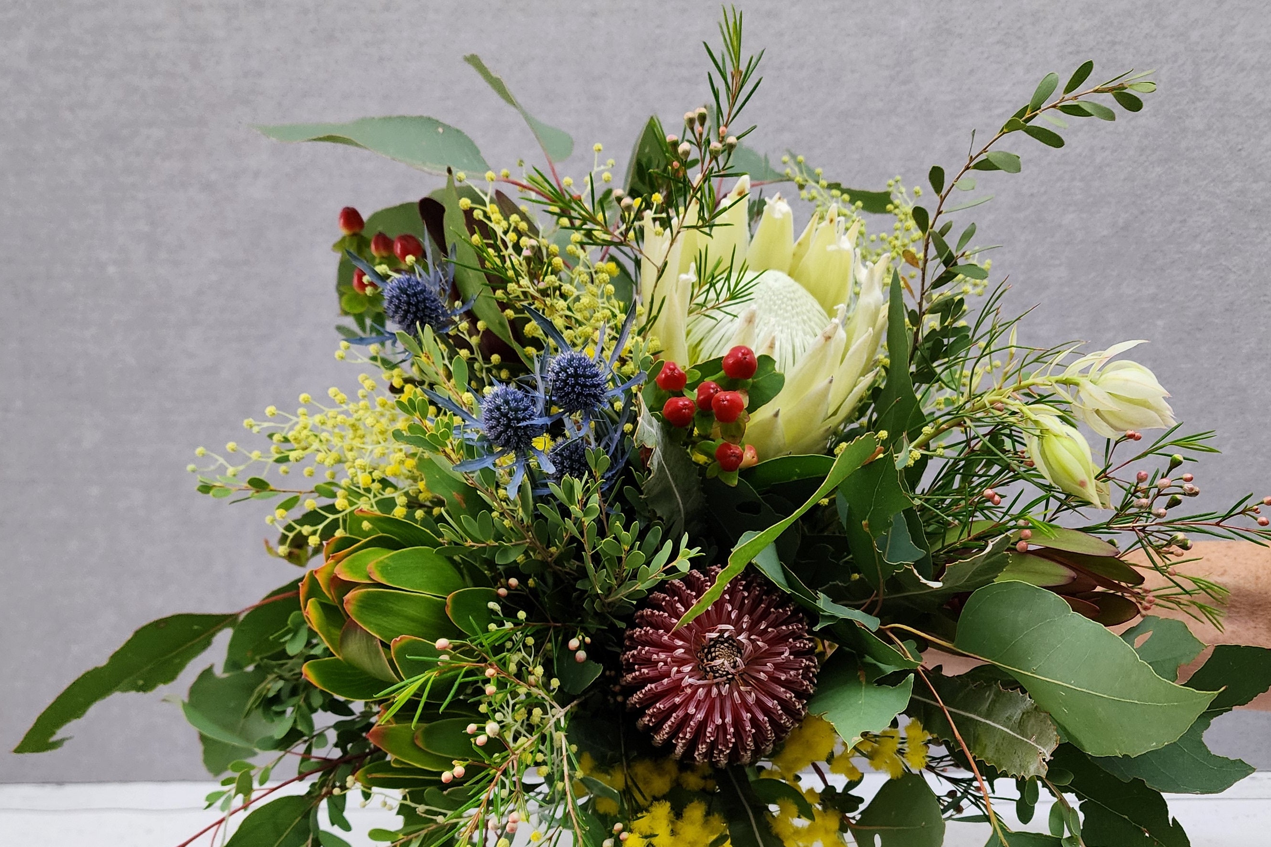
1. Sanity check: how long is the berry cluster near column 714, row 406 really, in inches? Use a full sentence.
Based on the photo, the length of the berry cluster near column 714, row 406 is estimated at 1.9 inches.
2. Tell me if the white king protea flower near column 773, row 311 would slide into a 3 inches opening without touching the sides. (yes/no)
No
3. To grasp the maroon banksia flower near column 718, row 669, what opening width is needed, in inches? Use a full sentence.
Width-wise, the maroon banksia flower near column 718, row 669 comes in at 2.9 inches.
